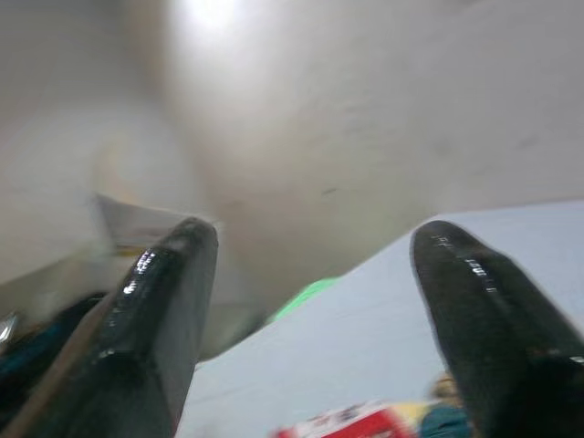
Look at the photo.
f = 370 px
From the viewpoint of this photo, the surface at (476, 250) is 77 mm away.
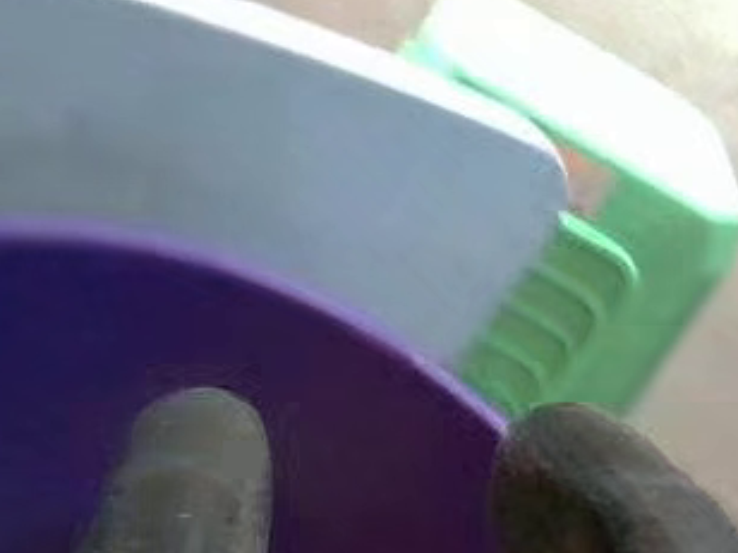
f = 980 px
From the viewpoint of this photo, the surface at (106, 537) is 66 mm away.
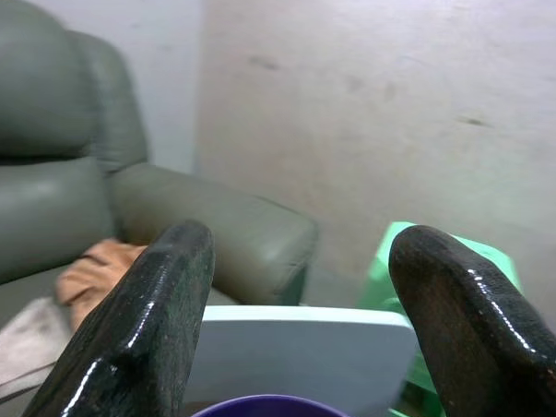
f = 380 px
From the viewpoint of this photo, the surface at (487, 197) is 893 mm away.
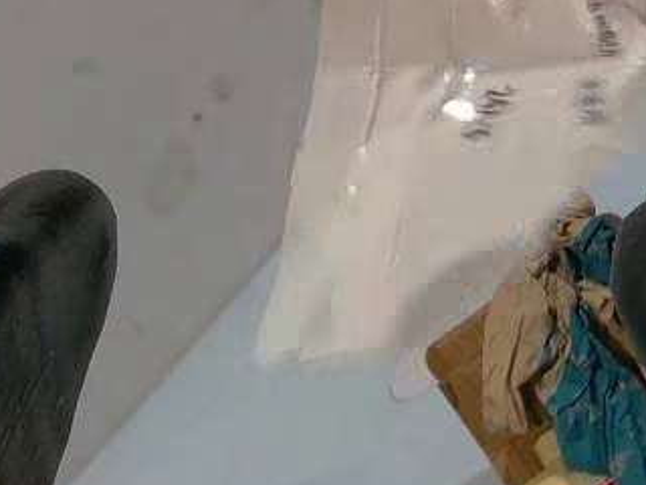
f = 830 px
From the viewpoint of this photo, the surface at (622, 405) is 283 mm away.
